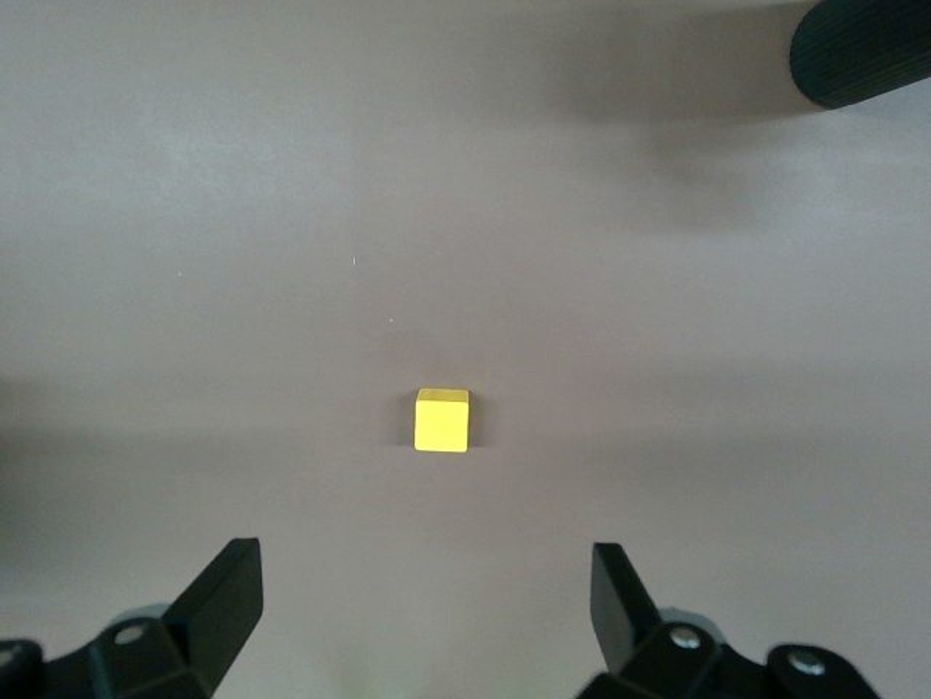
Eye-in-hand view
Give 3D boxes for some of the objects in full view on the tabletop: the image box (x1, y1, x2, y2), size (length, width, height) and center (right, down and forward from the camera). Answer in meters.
1. yellow cube: [415, 389, 468, 453]; [0.048, 0.048, 0.056]; [-0.022, 0.065, 0.553] m

